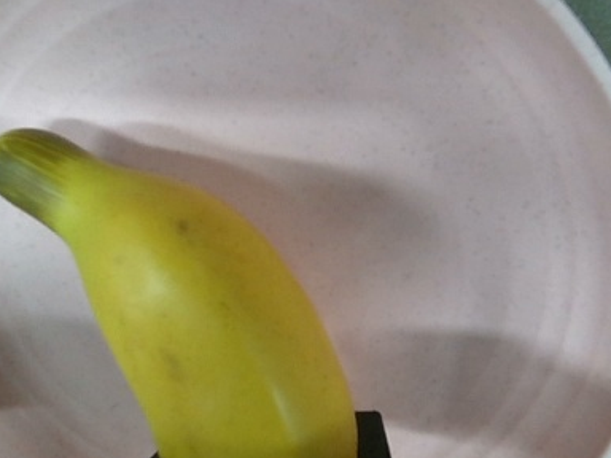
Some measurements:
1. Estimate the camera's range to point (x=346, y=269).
approximately 15.5 cm
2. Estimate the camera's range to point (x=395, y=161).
approximately 14.1 cm
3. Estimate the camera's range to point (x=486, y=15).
approximately 12.1 cm
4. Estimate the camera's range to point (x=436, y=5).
approximately 12.3 cm
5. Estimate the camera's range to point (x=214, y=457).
approximately 11.0 cm
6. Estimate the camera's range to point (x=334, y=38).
approximately 13.3 cm
